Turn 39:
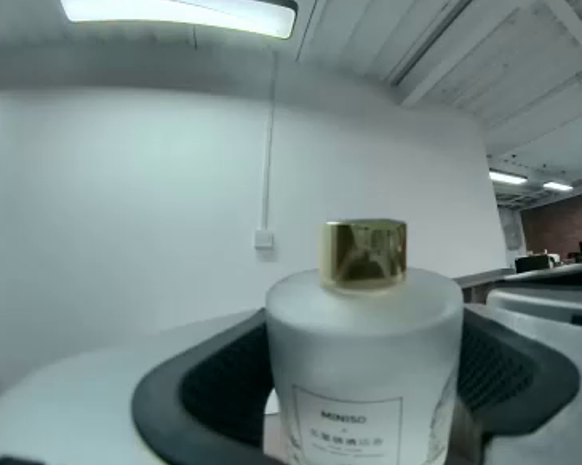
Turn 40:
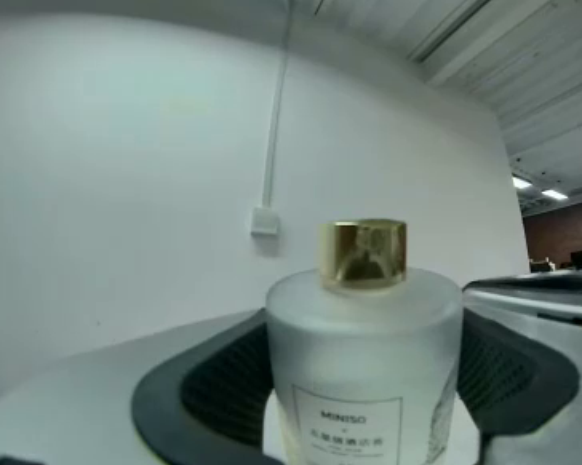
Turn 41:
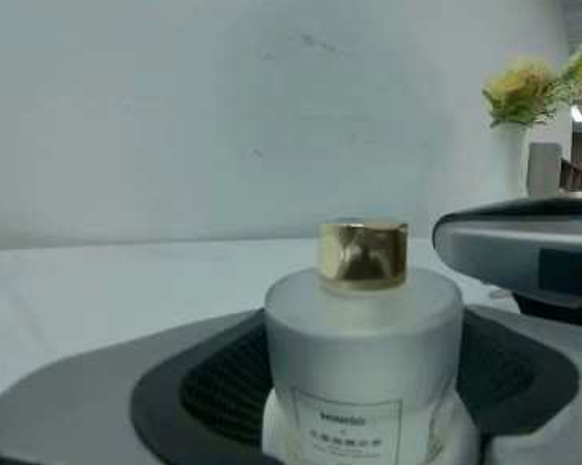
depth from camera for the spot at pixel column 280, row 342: 0.07 meters
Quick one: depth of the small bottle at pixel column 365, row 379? 0.06 meters
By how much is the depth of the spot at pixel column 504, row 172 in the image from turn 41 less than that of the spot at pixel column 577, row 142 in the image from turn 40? 1.45 meters
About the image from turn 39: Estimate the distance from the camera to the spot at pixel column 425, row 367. 0.06 meters
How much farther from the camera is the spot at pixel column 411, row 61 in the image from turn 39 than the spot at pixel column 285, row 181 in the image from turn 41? 1.06 meters
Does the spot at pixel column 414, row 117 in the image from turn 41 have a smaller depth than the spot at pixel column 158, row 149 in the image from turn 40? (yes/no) Yes
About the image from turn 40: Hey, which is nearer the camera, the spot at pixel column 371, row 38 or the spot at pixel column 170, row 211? The spot at pixel column 170, row 211
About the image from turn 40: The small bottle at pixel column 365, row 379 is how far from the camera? 0.06 meters
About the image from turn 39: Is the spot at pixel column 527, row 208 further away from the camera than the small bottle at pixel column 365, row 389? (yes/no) Yes
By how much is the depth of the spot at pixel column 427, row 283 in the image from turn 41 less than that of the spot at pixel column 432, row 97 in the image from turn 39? 1.75 meters
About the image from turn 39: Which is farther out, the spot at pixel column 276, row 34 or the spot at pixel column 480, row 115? The spot at pixel column 480, row 115
